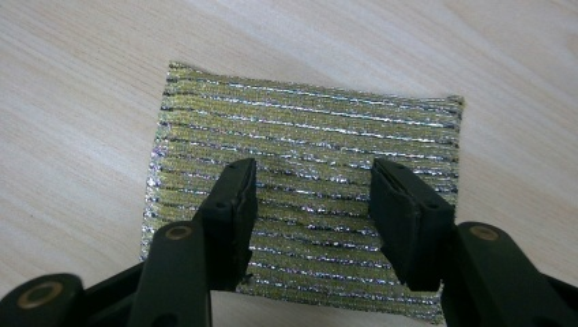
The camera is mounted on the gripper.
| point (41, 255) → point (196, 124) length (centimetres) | 9.3 |
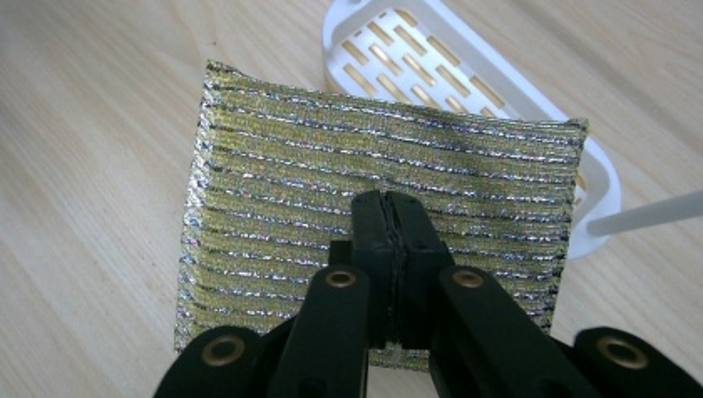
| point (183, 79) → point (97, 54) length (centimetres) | 5.2 |
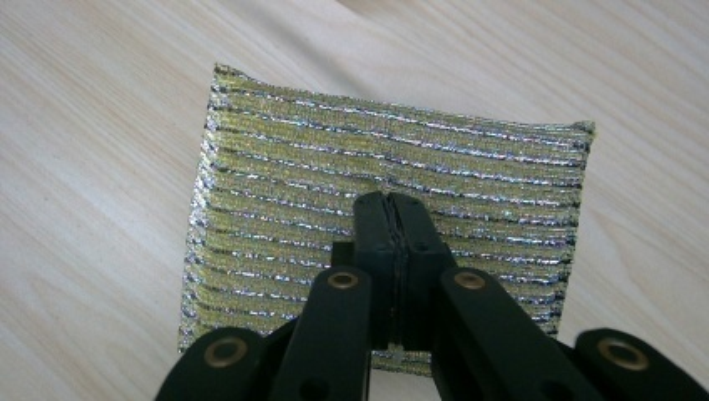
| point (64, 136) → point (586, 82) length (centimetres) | 27.3 |
